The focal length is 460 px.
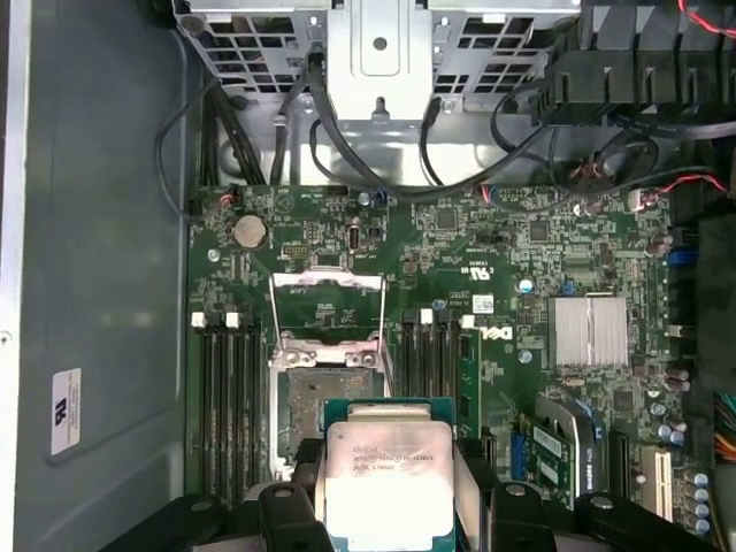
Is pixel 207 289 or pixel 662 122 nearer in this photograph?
pixel 662 122

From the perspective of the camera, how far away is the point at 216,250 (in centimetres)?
28.6

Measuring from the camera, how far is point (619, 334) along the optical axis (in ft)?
0.89

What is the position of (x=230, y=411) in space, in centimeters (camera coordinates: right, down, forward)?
(-8.3, 8.0, 28.0)

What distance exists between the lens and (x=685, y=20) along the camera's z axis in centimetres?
21.0

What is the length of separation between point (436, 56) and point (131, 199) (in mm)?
177

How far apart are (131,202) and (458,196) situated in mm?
185

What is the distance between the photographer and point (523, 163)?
29.9 cm

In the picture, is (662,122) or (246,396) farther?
(246,396)

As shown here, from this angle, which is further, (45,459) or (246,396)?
(246,396)

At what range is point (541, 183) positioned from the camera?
0.30 m

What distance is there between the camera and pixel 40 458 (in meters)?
0.16

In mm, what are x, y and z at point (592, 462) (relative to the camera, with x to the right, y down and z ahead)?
(107, 85, 212)

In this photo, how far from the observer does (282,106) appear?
299 mm

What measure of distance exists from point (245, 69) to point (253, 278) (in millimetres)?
124

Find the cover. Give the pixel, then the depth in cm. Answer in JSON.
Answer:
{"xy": [324, 308], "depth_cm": 28.4}

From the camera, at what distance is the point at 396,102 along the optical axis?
207 mm

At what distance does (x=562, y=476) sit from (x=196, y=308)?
22.5 cm
